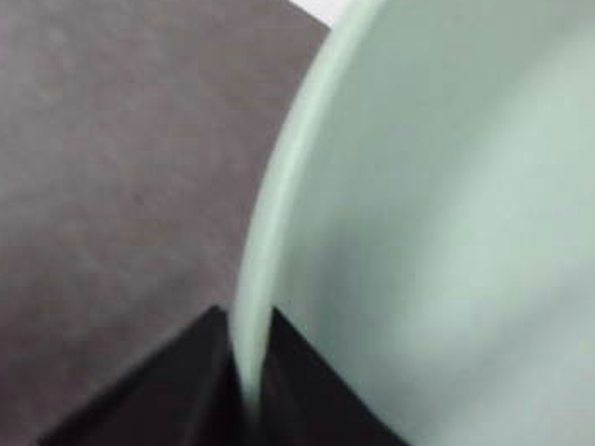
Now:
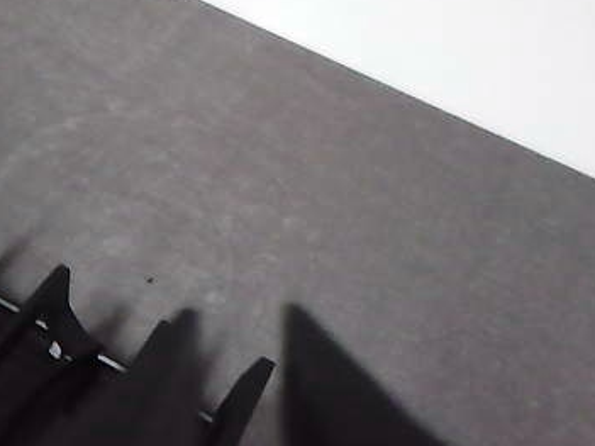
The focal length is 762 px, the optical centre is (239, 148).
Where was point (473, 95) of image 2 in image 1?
out of view
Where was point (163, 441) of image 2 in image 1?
on the gripper
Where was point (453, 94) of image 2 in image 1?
out of view
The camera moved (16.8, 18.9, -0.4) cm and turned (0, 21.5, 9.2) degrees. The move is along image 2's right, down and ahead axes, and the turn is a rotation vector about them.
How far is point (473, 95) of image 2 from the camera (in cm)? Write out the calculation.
Match in image 1: out of view, so can't triangulate
Depth ≈ 63.2 cm
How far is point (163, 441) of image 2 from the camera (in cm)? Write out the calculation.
Match in image 1: it moves with the camera, so can't triangulate
Depth ≈ 8.9 cm
